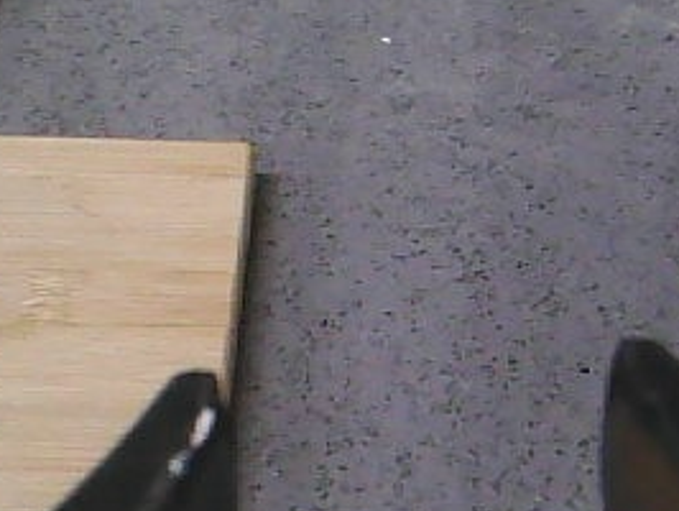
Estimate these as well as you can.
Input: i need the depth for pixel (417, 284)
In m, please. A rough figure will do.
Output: Approximately 0.39 m.
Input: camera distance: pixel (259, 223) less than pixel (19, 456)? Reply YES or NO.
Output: NO.
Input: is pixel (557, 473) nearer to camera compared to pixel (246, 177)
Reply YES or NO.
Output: YES.
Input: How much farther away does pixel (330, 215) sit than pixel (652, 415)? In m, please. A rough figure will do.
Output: Approximately 0.31 m.
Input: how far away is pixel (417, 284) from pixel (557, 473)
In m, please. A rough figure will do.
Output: Approximately 0.08 m.
